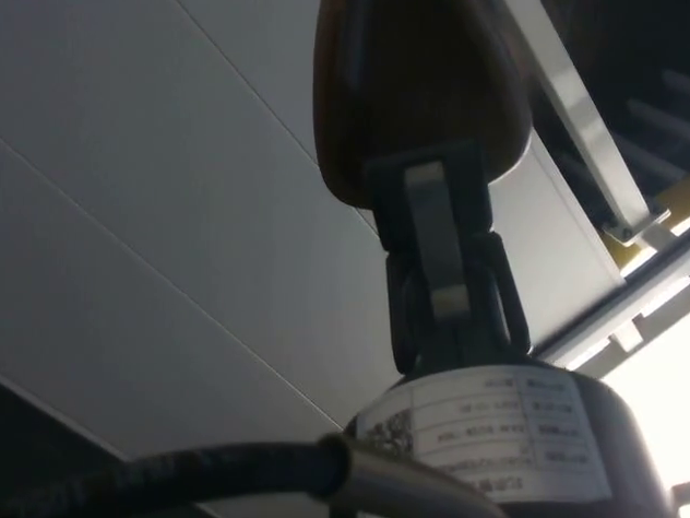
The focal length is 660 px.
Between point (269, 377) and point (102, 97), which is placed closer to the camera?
point (102, 97)

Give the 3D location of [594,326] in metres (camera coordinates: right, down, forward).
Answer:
(0.574, 0.155, 1.531)

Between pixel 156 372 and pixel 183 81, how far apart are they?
59.9 centimetres

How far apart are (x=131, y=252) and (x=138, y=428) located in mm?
456

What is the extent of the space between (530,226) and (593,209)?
32.83 inches

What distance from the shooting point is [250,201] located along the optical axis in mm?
1075

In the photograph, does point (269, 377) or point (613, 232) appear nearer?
point (269, 377)

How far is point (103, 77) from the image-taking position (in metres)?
0.892

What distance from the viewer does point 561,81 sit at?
1.630 metres

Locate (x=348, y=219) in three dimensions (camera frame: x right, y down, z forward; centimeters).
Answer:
(0.7, -6.8, 113.3)

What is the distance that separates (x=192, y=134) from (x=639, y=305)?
1.103 meters

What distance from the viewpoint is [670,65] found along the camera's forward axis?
101.70 inches

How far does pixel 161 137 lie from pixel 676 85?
2.104m

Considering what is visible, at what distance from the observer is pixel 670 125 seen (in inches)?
89.83

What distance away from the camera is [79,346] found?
1178mm

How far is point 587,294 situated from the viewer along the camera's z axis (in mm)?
1517

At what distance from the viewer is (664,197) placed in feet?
6.368

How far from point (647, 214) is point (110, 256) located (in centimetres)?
148.1

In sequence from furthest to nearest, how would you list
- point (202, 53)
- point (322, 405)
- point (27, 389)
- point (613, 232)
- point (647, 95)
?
point (647, 95) → point (613, 232) → point (322, 405) → point (27, 389) → point (202, 53)

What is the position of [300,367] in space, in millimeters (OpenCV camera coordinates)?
(-92, 227, 1383)

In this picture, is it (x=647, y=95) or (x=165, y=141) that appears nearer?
(x=165, y=141)

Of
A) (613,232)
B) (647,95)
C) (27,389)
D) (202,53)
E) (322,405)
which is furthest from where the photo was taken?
(647,95)

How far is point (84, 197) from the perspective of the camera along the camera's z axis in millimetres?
999
